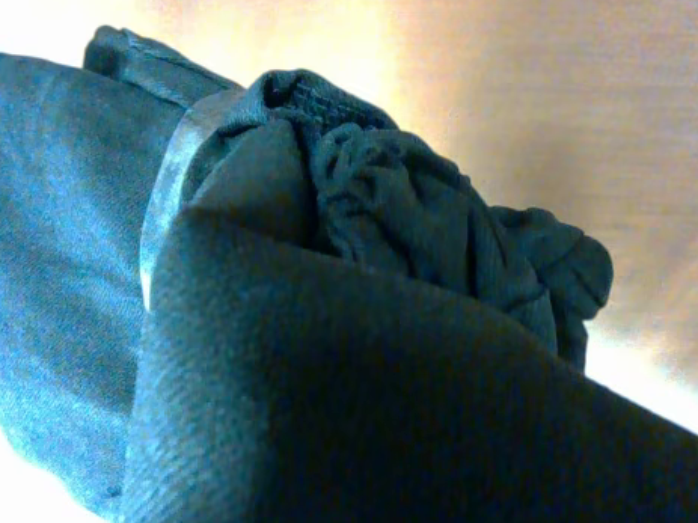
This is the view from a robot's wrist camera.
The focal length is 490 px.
Operator: how far apart pixel (293, 207) and pixel (156, 149)
Answer in cm. No need to be exact.
Robot: 5 cm
Operator: Pixel (238, 195) is how far from the camera, in cm? No need to be exact.
Robot: 7 cm
Operator: How far from the camera would you say pixel (365, 184) is, in cm? No need to be exact.
Robot: 8 cm
